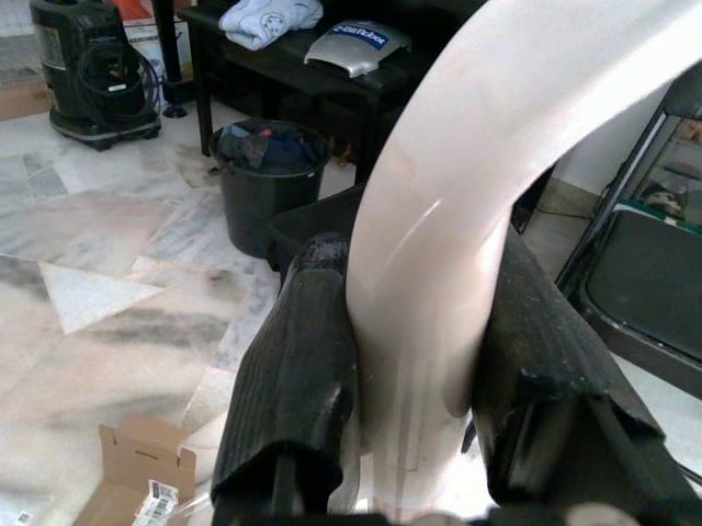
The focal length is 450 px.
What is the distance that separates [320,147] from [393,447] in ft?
3.281

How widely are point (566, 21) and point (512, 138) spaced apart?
0.060 ft

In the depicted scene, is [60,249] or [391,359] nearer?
[391,359]

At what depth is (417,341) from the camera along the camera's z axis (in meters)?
0.061

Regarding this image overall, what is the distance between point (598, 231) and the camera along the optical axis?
0.742 m

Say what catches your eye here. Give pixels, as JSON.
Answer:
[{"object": "dustpan handle", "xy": [461, 208]}]

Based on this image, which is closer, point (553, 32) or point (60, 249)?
point (553, 32)

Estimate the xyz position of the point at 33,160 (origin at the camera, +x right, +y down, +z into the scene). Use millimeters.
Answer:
(-928, -262, 1297)

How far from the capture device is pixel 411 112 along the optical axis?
8.0 cm

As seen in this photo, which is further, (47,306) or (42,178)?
(42,178)

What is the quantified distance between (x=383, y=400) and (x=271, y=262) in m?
1.013

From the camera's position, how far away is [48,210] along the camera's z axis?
3.719 feet

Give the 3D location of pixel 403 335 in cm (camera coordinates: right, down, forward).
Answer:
(0.7, 1.2, 6.1)

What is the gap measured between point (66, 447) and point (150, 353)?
0.200 metres

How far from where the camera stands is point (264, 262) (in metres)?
1.085

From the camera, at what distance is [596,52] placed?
2.66 inches

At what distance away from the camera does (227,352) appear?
88.1 centimetres

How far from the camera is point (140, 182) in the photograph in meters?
1.277
